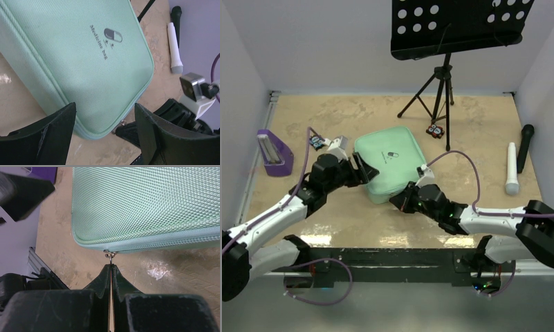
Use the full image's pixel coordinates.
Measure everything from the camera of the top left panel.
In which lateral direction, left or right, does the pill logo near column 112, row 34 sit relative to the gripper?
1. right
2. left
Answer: 1
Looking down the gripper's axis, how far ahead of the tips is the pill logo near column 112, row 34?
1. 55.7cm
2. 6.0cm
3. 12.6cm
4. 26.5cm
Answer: 3
